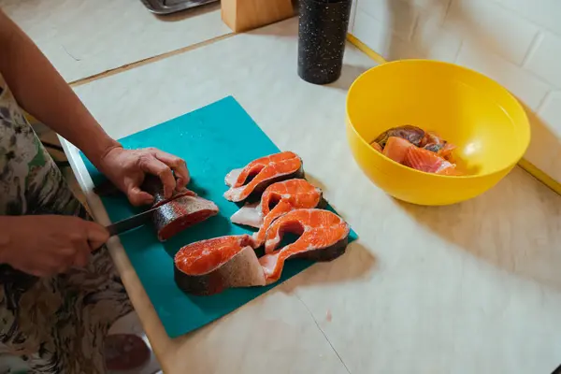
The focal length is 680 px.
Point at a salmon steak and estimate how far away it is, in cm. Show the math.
Pixel: (278, 205)
Edge pixels: (234, 222), (315, 186)
Size in pixels = √((315 - 234)² + (222 - 186)²) = 89 px
Actual size ≈ 12.4 cm
Depth = focal length × actual size / size in pixels = 680 × 12.4 / 89 = 94.7 cm
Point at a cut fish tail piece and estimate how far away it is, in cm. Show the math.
Pixel: (218, 266)
Edge pixels: (175, 270), (258, 261)
Size in pixels = √((258 - 175)² + (270 - 261)²) = 83 px
Actual size ≈ 10.8 cm
Depth = focal length × actual size / size in pixels = 680 × 10.8 / 83 = 88.5 cm
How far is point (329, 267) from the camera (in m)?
0.915
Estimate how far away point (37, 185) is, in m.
0.883
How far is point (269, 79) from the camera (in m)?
1.178
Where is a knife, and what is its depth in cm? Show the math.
Pixel: (131, 222)
Edge pixels: (109, 232), (160, 207)
Size in pixels = √((160 - 109)² + (232 - 207)²) = 57 px
Actual size ≈ 7.6 cm
Depth = focal length × actual size / size in pixels = 680 × 7.6 / 57 = 90.7 cm
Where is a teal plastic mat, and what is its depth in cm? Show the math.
Pixel: (208, 168)
Edge pixels: (174, 337), (213, 103)
Size in pixels = √((213 - 174)² + (337 - 103)²) = 237 px
Actual size ≈ 34.8 cm
Depth = focal length × actual size / size in pixels = 680 × 34.8 / 237 = 99.8 cm
